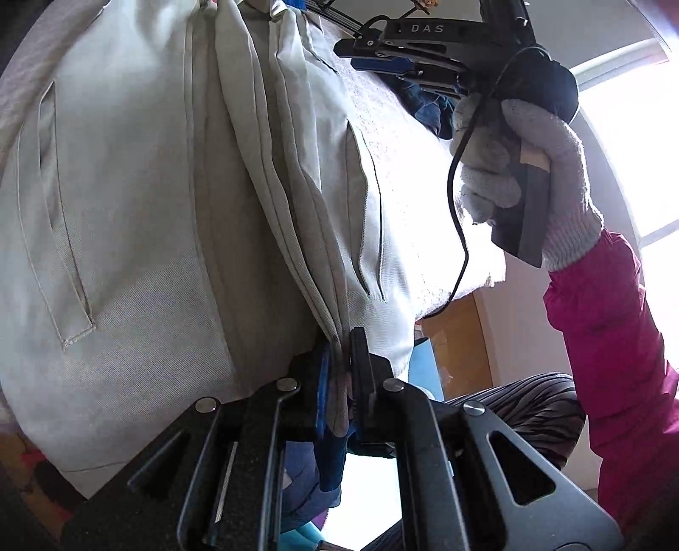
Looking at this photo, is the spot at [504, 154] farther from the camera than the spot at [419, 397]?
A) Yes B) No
A
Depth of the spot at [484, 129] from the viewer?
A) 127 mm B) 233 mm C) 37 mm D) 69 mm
A
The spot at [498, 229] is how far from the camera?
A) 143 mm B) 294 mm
A
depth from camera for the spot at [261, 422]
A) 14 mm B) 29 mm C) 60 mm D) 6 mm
C
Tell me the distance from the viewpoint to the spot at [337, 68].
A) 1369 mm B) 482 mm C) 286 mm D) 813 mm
C
